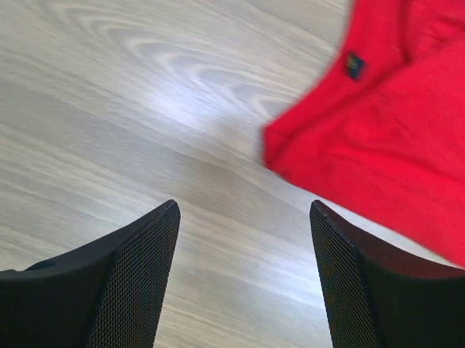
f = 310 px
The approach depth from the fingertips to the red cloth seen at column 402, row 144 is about 8.5 cm.
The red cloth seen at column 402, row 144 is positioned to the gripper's right.
